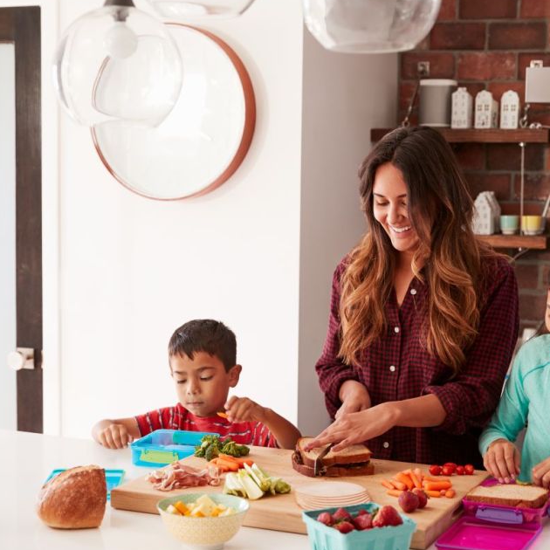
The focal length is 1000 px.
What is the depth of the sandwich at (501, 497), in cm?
170.9
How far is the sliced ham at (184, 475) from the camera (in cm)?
181.8
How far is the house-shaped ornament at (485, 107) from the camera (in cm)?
342.4
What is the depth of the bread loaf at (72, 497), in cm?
165.1
